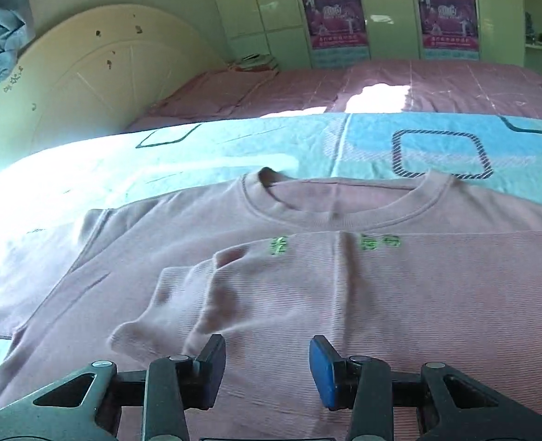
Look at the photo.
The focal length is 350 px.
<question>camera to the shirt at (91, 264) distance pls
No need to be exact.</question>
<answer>30 cm</answer>
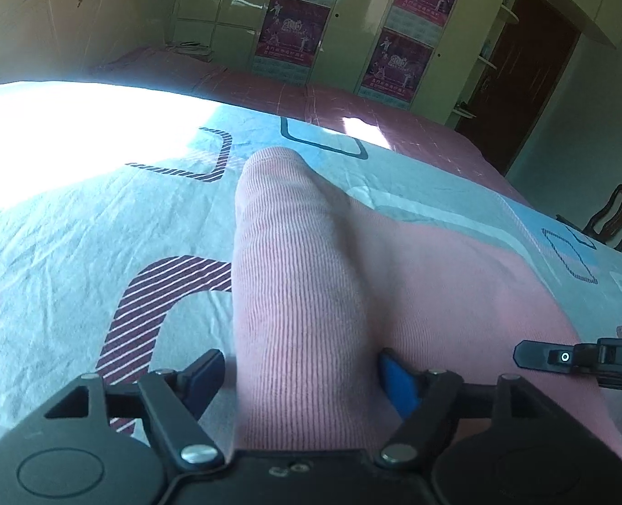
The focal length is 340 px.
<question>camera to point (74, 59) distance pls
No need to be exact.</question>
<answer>82 cm</answer>
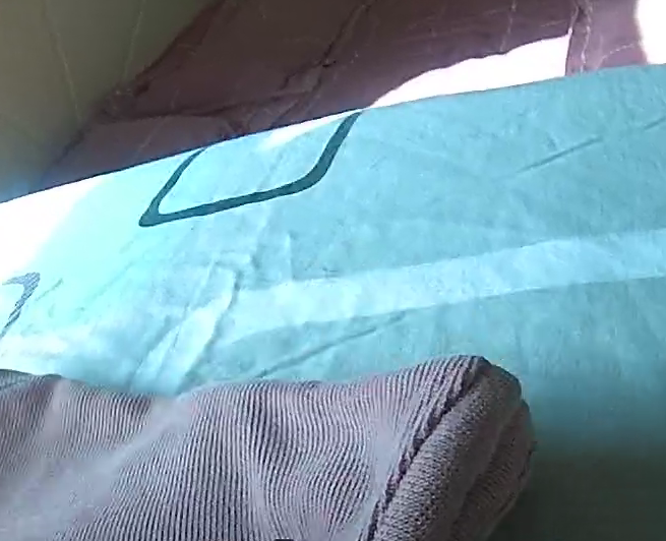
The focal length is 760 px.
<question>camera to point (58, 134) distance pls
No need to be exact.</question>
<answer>133 cm</answer>
